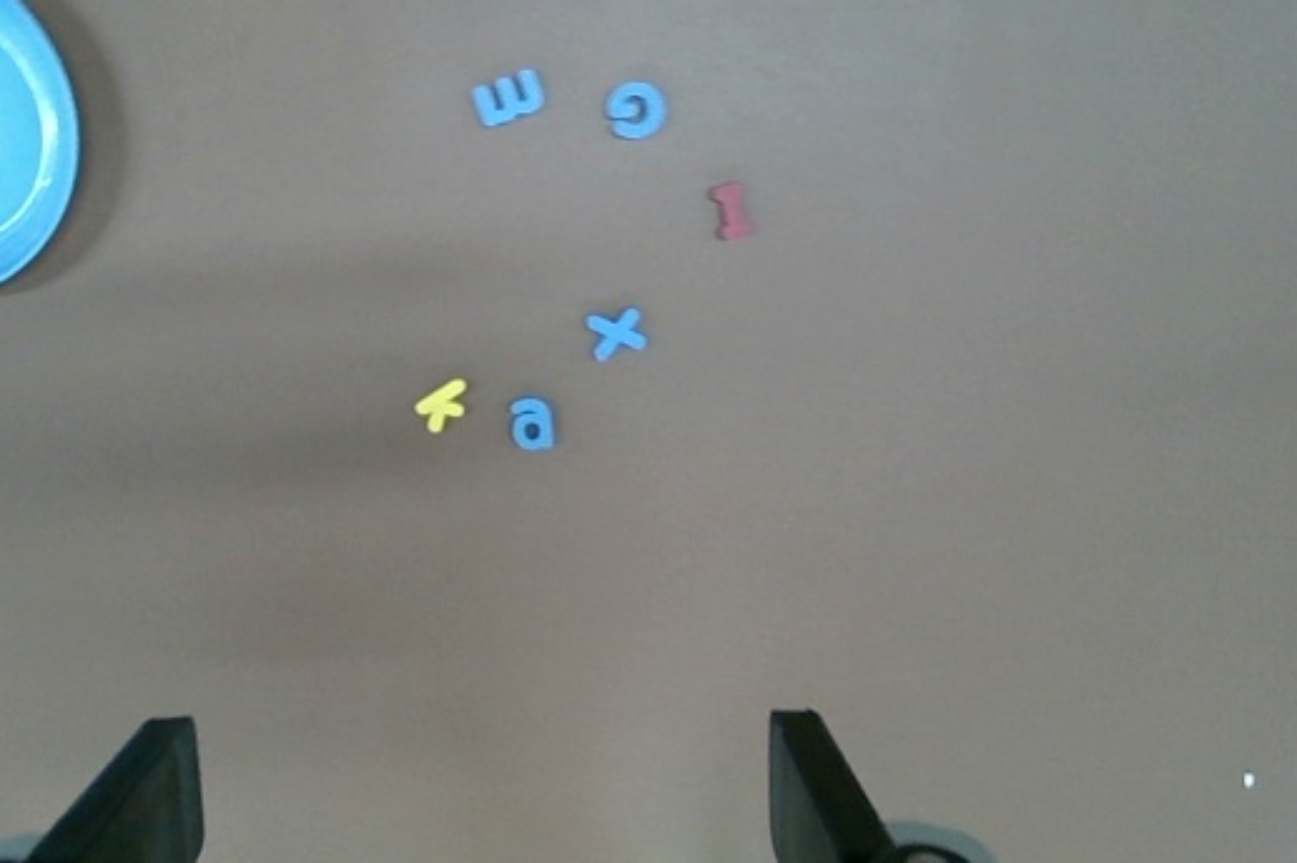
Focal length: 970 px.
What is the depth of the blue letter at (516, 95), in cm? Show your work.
True span ≈ 3.7 cm
Edges: (477, 108), (539, 88)
Span in the image = √((539 - 477)² + (108 - 88)²) = 65 px
Depth = focal length · true span / span in the image = 970 · 3.7 / 65 = 55.2 cm
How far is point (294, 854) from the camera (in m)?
0.678
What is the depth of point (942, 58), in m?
0.553
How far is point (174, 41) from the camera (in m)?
0.550
